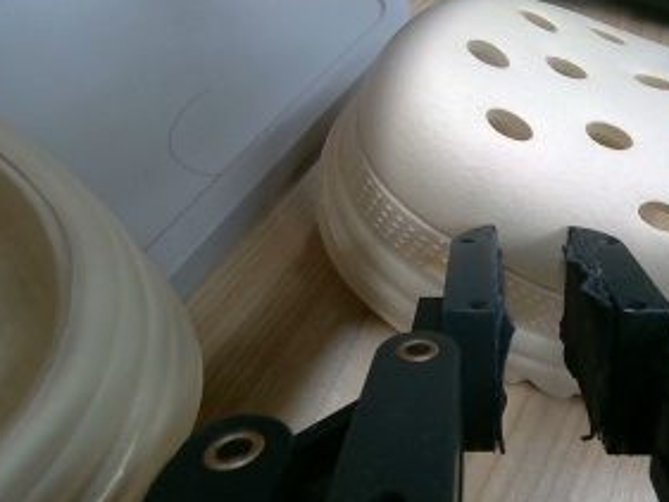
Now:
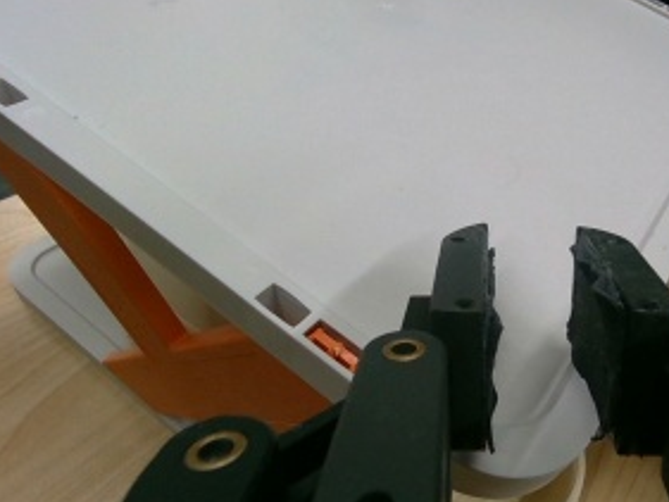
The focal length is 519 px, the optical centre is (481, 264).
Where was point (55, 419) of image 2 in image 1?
out of view
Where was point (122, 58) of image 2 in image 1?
out of view
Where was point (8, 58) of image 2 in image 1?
out of view
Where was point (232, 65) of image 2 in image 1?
out of view
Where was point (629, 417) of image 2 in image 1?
on the gripper
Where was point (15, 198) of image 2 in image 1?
out of view
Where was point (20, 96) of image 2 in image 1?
out of view
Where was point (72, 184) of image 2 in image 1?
out of view
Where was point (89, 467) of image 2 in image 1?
out of view
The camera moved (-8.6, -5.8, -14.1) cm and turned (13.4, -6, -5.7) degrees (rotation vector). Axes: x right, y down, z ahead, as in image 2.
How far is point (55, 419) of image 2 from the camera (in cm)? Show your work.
Same point in image 1: out of view, so can't triangulate
Depth ≈ 22.7 cm
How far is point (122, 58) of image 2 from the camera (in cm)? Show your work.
Same point in image 1: out of view, so can't triangulate
Depth ≈ 12.4 cm
